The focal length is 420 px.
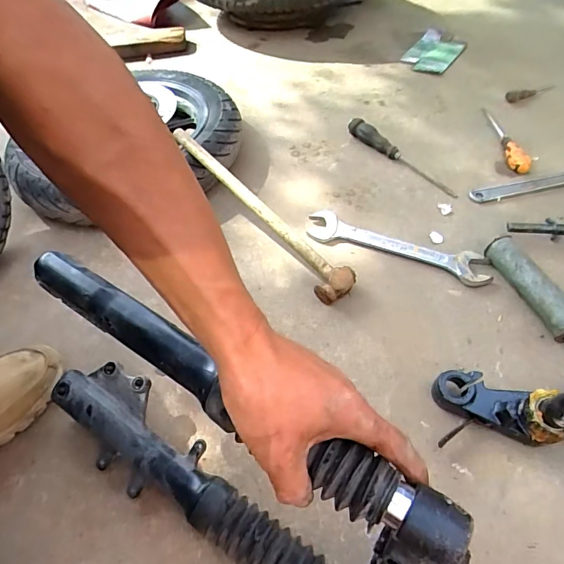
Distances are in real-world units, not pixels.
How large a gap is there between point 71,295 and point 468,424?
1.443 ft

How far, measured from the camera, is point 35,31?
0.22 metres

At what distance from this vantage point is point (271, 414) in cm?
25.5

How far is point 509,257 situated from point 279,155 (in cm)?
45.5

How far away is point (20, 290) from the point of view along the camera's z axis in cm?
67.1

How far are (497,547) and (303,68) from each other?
1.04 meters

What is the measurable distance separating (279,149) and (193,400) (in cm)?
52.6

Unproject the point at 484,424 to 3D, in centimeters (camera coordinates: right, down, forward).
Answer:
(22.6, 15.9, 46.9)

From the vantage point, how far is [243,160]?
2.672 ft

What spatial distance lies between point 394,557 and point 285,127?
2.653ft

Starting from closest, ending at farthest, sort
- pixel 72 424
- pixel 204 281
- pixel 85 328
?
pixel 204 281
pixel 72 424
pixel 85 328

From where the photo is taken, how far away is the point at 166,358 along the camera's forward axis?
33.9 centimetres

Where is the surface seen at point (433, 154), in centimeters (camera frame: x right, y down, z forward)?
(28.5, -24.0, 78.9)

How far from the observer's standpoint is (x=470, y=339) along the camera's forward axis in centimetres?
55.3

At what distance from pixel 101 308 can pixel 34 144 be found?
160mm

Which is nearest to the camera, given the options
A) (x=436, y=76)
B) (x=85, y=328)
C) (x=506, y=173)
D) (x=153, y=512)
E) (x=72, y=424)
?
(x=153, y=512)

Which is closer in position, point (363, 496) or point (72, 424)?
point (363, 496)

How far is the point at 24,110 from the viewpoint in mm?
229

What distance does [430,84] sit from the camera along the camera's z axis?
959 mm

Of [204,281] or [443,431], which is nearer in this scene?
[204,281]

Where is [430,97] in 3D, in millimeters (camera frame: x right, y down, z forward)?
(325, -402, 917)

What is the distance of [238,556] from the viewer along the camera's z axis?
393 mm

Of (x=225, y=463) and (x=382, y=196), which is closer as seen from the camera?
(x=225, y=463)
